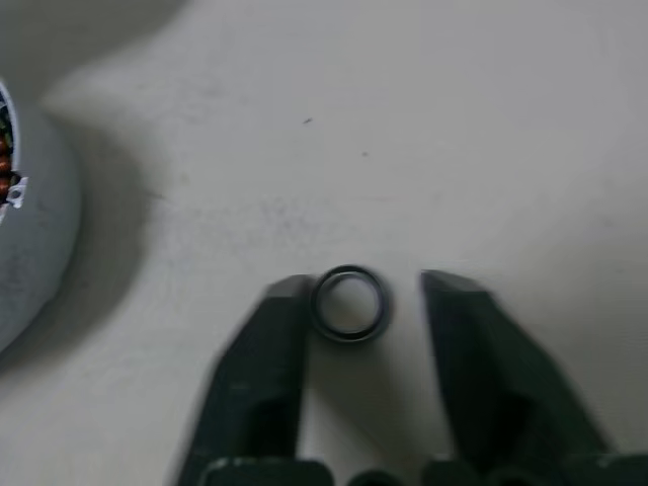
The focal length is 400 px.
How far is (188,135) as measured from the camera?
13.1cm

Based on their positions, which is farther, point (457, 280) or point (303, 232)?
point (303, 232)

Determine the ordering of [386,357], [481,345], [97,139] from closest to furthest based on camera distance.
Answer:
[481,345]
[386,357]
[97,139]

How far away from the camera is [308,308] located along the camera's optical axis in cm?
10.7

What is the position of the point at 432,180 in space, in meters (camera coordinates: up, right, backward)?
(0.019, 0.034, -0.118)

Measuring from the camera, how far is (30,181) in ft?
0.303

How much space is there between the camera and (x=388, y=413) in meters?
0.096

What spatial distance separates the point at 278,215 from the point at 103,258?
0.054m

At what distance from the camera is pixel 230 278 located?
4.52 inches

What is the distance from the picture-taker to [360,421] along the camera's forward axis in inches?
3.77

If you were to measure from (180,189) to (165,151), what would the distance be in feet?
0.051

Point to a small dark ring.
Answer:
(348, 301)

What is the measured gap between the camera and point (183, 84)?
138 millimetres

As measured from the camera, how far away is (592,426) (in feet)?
0.202

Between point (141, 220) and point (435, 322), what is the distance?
0.299 feet

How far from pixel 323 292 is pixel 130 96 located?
97 mm

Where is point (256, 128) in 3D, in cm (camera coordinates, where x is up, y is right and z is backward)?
(3.8, -2.0, -13.0)

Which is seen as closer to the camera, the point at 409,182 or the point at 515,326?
the point at 515,326
